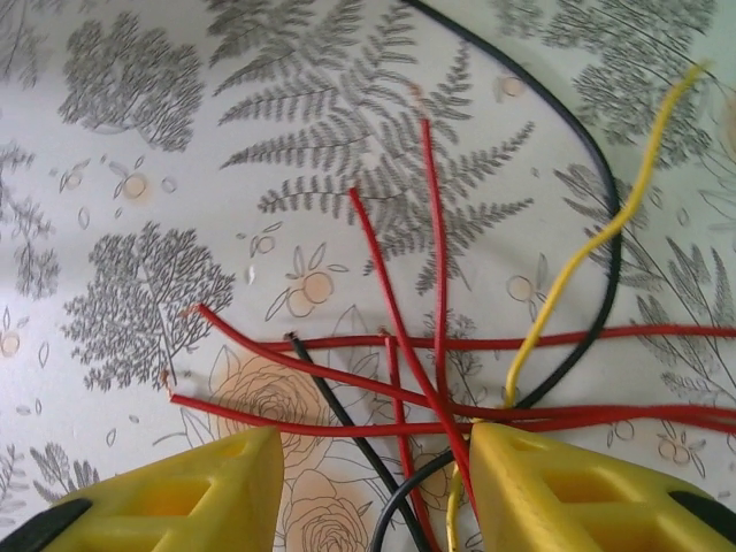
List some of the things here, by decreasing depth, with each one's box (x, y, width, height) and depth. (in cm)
1. red wire: [384, 336, 58, 216], 13.7 cm
2. black wire: [288, 334, 143, 218], 13.2 cm
3. red wire: [170, 394, 566, 44], 12.9 cm

